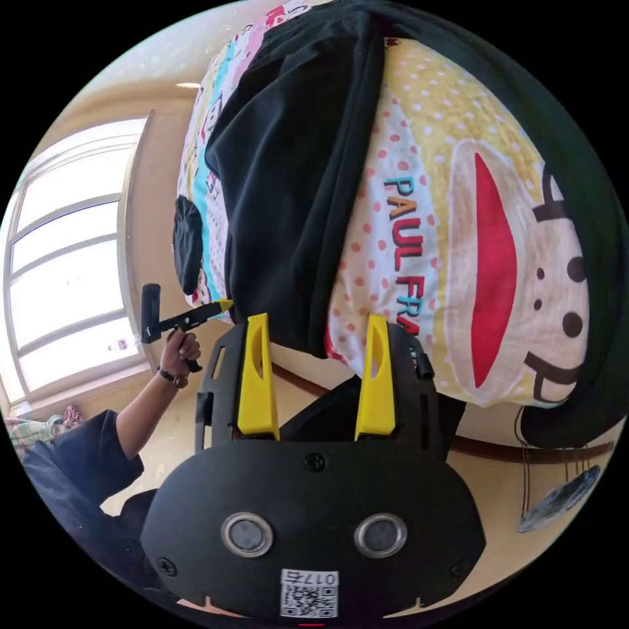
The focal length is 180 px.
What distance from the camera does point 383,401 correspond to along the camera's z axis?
68 millimetres

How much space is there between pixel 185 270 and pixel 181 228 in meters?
0.147

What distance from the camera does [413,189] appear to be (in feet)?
0.310

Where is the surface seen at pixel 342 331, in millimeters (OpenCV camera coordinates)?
(30, 10, 176)

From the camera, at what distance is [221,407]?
6.6 centimetres

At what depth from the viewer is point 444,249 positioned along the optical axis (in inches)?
3.79

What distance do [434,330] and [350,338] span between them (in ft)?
0.252

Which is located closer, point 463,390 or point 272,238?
point 463,390

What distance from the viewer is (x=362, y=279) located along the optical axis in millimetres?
144

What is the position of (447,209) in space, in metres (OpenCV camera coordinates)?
(0.087, -0.071, 0.085)

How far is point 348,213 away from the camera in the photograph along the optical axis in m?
0.130

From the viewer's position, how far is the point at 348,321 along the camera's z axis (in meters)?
0.167

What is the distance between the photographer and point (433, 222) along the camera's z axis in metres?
0.095

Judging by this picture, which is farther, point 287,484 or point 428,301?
point 428,301

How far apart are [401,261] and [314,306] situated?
0.300 feet

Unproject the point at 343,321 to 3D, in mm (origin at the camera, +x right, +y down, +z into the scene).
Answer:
(29, 0, 171)

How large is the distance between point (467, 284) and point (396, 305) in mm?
55

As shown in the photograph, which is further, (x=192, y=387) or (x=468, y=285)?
(x=192, y=387)

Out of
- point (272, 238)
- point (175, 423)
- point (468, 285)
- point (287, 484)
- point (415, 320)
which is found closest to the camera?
point (287, 484)

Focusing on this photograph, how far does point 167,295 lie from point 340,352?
1310mm

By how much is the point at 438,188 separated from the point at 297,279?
0.144 metres

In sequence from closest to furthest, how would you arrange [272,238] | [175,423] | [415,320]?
[415,320]
[272,238]
[175,423]

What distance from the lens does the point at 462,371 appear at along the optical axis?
0.114 meters
